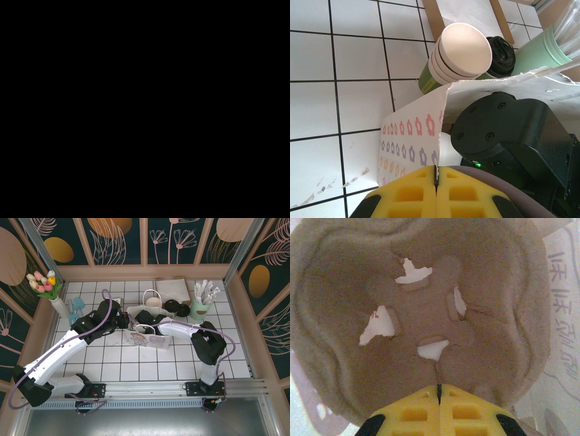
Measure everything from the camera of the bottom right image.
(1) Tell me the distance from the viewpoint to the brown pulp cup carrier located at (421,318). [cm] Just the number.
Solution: 11.9
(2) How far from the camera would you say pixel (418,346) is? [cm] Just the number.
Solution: 12.2
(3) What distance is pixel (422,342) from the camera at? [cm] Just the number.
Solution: 12.2
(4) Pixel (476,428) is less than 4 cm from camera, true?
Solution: No
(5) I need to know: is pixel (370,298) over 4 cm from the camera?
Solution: Yes
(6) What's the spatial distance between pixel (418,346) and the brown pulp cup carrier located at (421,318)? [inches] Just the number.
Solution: 0.8
